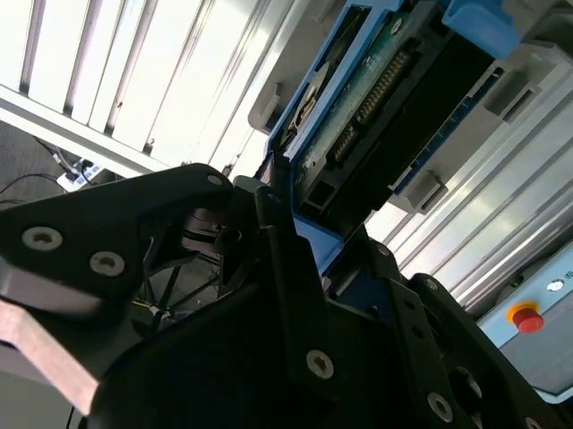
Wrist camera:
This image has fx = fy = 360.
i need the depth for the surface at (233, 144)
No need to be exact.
The surface at (233, 144) sits about 0.36m away.
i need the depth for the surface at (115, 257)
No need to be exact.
The surface at (115, 257) sits about 0.07m away.
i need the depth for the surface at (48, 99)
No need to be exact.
The surface at (48, 99) sits about 0.33m away.
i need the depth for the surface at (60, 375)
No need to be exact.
The surface at (60, 375) sits about 0.06m away.
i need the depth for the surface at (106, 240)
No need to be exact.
The surface at (106, 240) sits about 0.07m away.
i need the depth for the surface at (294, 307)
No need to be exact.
The surface at (294, 307) sits about 0.07m away.
